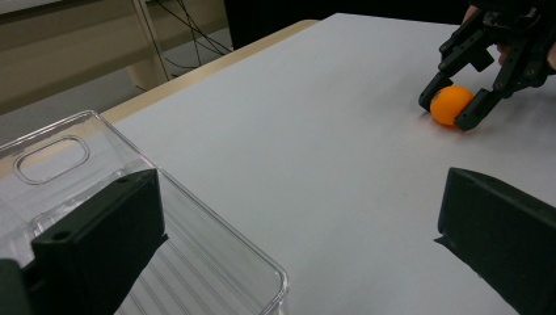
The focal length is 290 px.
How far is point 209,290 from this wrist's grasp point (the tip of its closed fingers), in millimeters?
132

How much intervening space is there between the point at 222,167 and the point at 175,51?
1.34 meters

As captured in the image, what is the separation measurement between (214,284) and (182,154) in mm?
164

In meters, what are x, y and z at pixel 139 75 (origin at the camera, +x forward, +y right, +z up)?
(1.341, -0.656, 0.390)

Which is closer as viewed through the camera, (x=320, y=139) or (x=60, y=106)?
(x=320, y=139)

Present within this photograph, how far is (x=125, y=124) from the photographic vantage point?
382 millimetres

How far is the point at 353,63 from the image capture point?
0.47 m

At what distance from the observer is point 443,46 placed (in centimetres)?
32.1

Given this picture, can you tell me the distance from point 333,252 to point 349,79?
294mm

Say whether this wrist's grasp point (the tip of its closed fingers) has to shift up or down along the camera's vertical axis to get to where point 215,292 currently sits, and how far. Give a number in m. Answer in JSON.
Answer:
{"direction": "down", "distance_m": 0.085}

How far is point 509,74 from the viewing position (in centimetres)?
25.5

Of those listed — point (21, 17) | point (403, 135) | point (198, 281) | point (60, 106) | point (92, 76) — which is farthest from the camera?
point (60, 106)

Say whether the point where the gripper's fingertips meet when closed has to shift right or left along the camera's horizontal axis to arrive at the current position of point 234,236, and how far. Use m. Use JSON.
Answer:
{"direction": "left", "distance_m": 0.034}

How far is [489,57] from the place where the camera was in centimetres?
30.7

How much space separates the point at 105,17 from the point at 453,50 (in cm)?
121.0

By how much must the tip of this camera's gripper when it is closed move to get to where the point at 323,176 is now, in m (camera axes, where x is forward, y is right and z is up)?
(0.161, 0.034, -0.011)

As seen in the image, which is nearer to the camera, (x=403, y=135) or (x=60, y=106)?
(x=403, y=135)

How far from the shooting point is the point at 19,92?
1.00m

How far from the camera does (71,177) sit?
28.4cm

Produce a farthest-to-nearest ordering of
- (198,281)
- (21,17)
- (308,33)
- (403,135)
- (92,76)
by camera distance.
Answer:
(92,76) → (21,17) → (308,33) → (403,135) → (198,281)

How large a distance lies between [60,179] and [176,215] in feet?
0.42

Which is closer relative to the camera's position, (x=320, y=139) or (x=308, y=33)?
(x=320, y=139)

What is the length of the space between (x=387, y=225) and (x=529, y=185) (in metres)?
0.13

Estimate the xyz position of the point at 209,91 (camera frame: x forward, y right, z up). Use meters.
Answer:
(0.436, -0.106, 0.102)

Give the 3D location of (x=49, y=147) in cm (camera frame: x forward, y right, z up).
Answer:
(27.7, -22.5, 1.0)

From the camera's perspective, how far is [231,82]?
17.87 inches

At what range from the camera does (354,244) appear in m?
0.21
